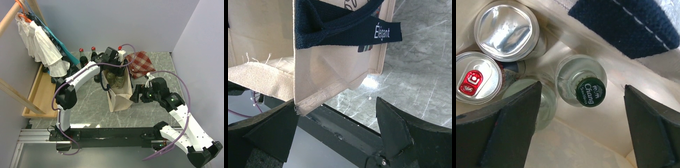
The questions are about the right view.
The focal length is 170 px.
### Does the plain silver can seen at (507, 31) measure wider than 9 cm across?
no

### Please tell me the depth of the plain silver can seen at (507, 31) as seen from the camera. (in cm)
~15 cm

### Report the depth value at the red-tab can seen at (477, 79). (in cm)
~16 cm

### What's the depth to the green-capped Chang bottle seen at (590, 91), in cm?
~15 cm

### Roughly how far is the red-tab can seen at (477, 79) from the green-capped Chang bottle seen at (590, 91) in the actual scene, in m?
~0.11 m

